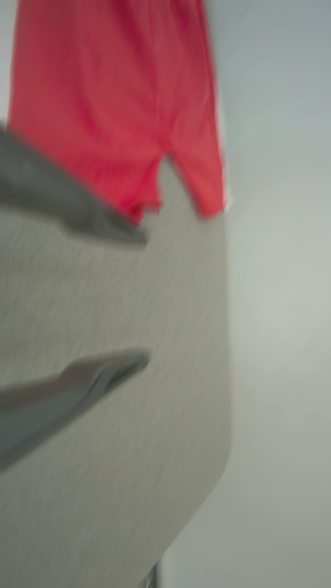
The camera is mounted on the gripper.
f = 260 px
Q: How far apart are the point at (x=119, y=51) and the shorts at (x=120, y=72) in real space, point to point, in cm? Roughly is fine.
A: Roughly 2 cm
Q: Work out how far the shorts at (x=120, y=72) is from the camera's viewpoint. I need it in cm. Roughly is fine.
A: Roughly 24 cm
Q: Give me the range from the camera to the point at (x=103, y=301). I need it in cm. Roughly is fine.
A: Roughly 22 cm
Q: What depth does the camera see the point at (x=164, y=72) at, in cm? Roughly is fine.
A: Roughly 28 cm
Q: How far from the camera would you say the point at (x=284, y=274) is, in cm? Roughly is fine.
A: Roughly 54 cm
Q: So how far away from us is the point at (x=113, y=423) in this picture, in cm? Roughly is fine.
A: Roughly 22 cm
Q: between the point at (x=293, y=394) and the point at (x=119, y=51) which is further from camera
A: The point at (x=293, y=394)
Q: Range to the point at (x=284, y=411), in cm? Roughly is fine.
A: Roughly 53 cm
